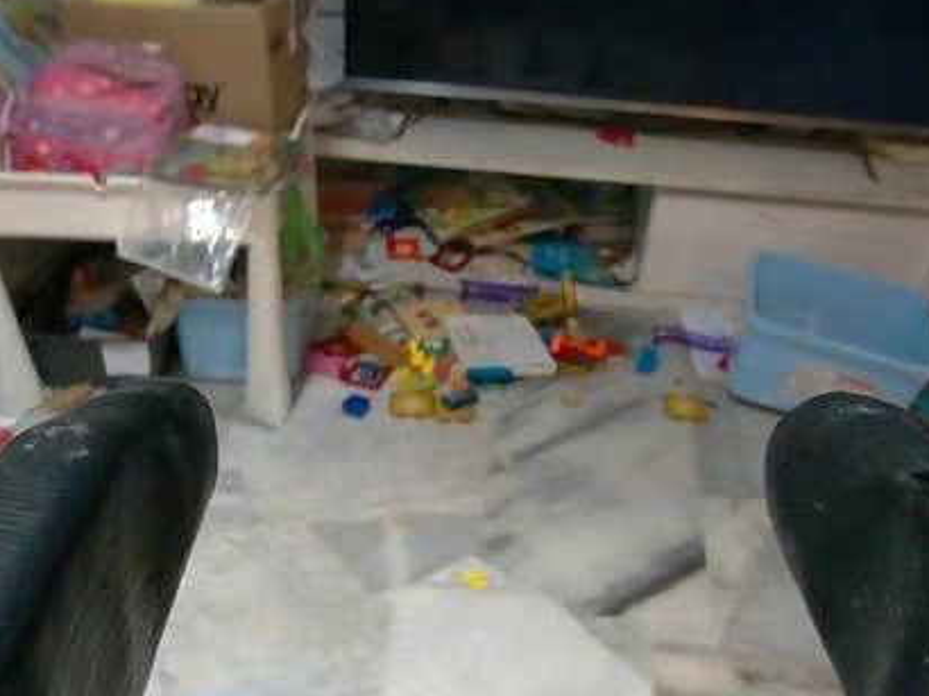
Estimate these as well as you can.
Q: The pink bag — how wide is it in reality? Report lengths in cm. A rough figure will do. Just the number.
A: 23
Q: Camera-to-cardboard box at column 248, row 66 range? Report lengths in cm. A rough figure will do. Just the number.
A: 130
Q: Is the pink bag nearer to the camera than the blue plastic bin at column 214, row 320, or the other way round?
A: pink bag
